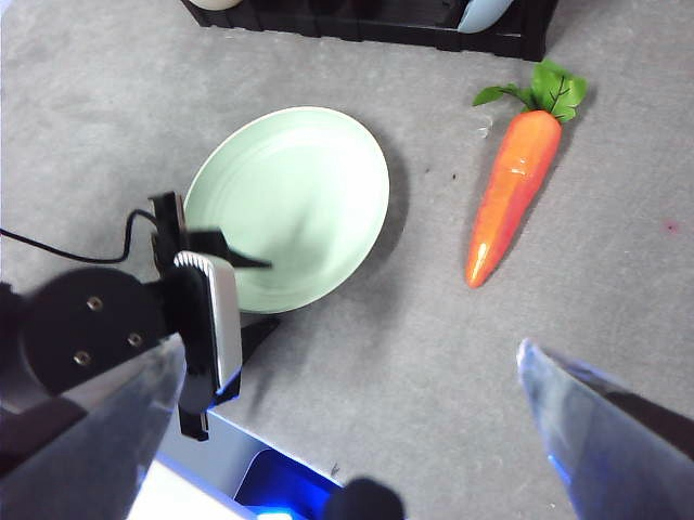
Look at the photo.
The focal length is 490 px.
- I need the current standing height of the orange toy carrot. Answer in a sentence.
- The orange toy carrot rises 39 millimeters from the work surface.
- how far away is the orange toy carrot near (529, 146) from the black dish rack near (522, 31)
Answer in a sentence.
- From the black dish rack near (522, 31) to the orange toy carrot near (529, 146) it is 119 millimeters.
